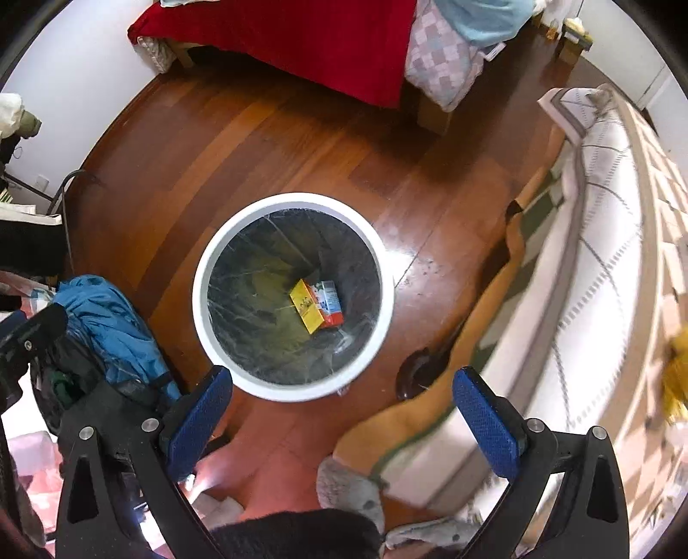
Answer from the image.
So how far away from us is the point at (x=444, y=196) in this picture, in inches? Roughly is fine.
23 in.
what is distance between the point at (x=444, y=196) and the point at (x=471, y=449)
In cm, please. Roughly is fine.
58 cm.
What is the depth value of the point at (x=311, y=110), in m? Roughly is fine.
0.66 m.
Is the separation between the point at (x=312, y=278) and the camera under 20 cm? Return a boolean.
False
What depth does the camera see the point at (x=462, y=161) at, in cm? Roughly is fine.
59 cm.
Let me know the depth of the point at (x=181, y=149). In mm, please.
708 mm.
